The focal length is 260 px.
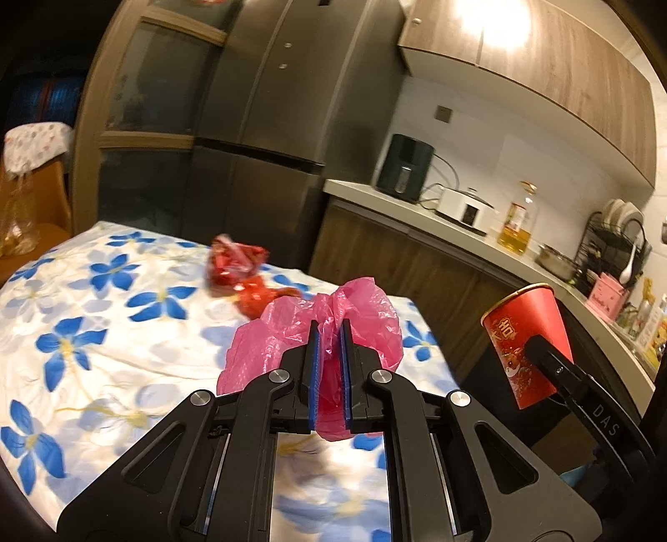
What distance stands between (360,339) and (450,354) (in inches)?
36.41

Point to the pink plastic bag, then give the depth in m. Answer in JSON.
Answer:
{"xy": [359, 317], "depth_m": 0.131}

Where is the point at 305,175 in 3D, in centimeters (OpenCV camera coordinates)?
(-8.3, -29.9, 80.4)

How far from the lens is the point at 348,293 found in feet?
0.496

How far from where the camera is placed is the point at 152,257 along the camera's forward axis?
0.357 m

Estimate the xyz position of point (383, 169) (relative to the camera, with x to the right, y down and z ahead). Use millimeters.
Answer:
(246, -451, 1111)

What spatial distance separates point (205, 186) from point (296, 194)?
19.57 inches

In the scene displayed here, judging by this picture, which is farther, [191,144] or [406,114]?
[406,114]

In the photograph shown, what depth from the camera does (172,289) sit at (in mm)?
309

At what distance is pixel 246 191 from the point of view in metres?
0.917

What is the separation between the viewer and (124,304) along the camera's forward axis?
9.55 inches

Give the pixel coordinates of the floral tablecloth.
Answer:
(105, 353)

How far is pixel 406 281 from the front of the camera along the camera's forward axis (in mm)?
880

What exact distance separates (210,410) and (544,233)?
1563mm

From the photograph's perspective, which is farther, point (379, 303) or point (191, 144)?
point (191, 144)

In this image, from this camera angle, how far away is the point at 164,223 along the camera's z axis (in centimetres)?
111.9

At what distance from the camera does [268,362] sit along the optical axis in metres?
0.112

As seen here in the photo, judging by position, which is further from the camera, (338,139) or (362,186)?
(362,186)

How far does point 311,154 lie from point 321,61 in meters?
0.353
